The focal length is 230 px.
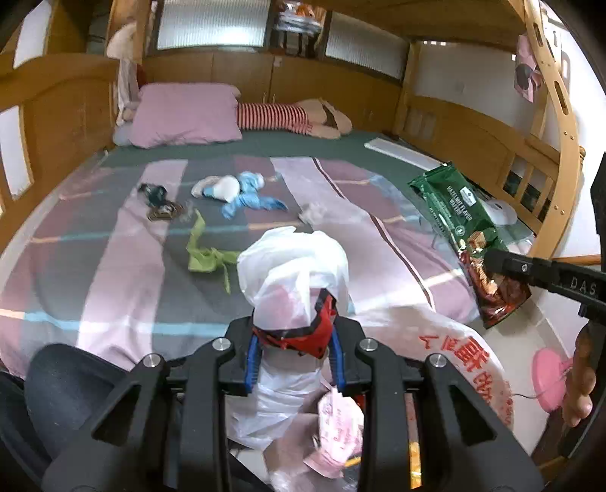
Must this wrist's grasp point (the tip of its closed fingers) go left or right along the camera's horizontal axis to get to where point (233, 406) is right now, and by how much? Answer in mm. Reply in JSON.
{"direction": "left", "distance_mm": 36}

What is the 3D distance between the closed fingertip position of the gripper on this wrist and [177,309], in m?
0.206

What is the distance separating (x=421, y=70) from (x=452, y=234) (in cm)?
197.3

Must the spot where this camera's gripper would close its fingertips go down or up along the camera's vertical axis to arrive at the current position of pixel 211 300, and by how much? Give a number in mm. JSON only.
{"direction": "down", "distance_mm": 40}

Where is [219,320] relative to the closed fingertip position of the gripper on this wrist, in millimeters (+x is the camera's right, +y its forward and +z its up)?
(-91, 133, -59)

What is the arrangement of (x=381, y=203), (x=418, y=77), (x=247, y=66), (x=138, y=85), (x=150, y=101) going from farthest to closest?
1. (x=418, y=77)
2. (x=247, y=66)
3. (x=138, y=85)
4. (x=150, y=101)
5. (x=381, y=203)

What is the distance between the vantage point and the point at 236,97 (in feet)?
3.268

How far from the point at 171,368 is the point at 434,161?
158.0 cm

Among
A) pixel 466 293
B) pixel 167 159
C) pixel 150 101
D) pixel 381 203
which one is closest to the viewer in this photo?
pixel 466 293

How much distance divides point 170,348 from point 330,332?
225mm

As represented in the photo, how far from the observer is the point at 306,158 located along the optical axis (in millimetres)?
763

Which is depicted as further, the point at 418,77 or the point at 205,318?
the point at 418,77

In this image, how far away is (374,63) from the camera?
1.311 metres

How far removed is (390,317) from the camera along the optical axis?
24.4cm

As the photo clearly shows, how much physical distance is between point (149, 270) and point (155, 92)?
957 mm

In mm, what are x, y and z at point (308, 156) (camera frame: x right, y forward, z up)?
(53, 816, 318)

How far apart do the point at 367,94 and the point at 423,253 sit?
5.092 ft

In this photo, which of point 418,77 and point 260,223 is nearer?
point 260,223

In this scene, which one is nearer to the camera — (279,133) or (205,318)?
(205,318)

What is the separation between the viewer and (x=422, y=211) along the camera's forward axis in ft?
1.998

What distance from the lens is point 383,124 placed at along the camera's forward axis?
5.341ft

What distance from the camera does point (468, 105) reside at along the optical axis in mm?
985

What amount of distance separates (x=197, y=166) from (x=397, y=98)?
1.724 m

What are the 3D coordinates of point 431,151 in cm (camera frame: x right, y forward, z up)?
(98.0, 134.8, 65.4)

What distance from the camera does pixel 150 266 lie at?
309mm

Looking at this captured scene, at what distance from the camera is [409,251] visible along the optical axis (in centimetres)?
43.0

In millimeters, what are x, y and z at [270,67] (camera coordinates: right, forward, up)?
(-150, 1169, 1123)
